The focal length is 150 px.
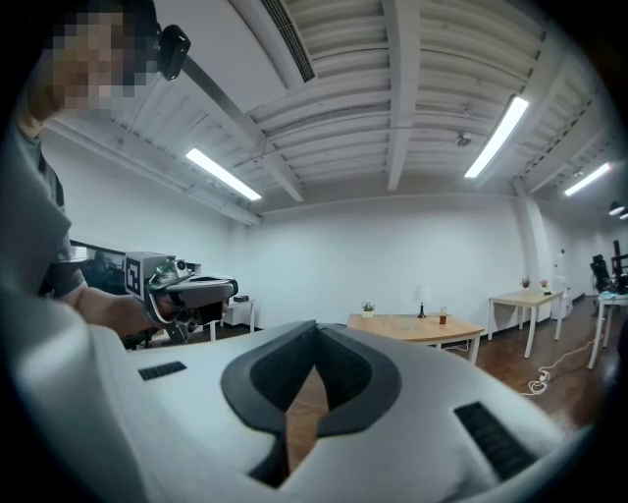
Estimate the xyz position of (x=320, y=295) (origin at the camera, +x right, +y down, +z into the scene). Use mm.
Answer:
(86, 782, 2459)

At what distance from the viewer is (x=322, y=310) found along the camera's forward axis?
240.4 centimetres

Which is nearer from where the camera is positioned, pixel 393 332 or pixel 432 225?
pixel 393 332

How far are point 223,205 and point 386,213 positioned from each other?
277.2cm

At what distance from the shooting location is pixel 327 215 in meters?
2.640

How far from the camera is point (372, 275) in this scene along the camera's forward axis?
2229 mm

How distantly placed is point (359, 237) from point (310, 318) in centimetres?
163.8

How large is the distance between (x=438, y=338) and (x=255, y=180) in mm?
3279

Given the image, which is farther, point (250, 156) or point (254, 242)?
point (254, 242)

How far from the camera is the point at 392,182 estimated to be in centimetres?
198.0

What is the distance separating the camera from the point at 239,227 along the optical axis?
310.2cm

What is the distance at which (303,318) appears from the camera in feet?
8.167

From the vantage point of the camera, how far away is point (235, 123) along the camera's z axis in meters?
1.078

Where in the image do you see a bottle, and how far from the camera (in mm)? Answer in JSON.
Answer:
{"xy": [442, 314], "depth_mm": 1036}

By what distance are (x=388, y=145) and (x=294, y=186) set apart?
5.091 feet

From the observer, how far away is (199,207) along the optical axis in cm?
244.6

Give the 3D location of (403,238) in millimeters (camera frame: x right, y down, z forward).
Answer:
(1405, -178, 2142)

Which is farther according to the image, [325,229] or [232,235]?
[232,235]
